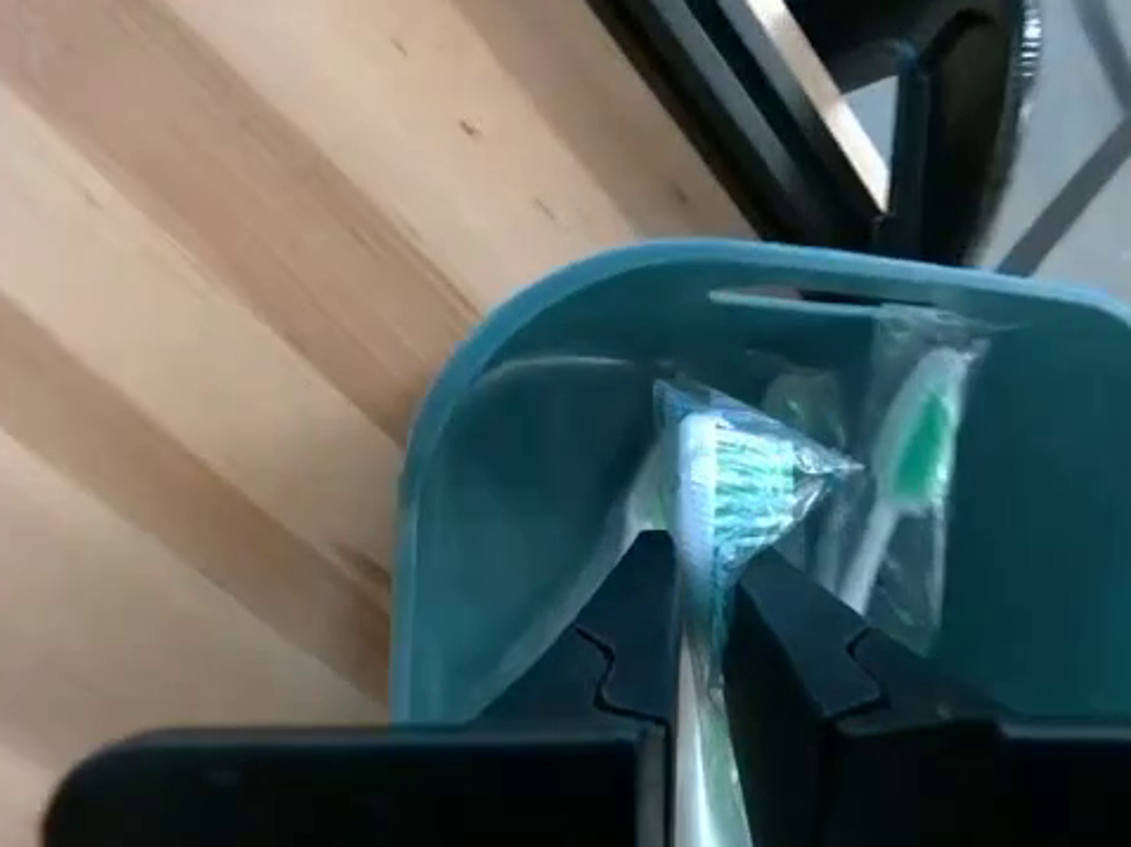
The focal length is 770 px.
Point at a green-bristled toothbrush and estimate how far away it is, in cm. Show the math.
Pixel: (916, 434)
Edges: (874, 473), (948, 490)
Size in pixels = √((948 − 874)² + (490 − 473)²) = 76 px
Physical size ≈ 1.5 cm
Depth = focal length × physical size ÷ size in pixels = 770 × 1.5 ÷ 76 = 15.2 cm
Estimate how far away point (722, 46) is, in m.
0.171
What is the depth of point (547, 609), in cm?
17.6
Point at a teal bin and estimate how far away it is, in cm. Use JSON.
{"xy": [533, 422], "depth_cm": 16.8}
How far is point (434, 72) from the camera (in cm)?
15.3
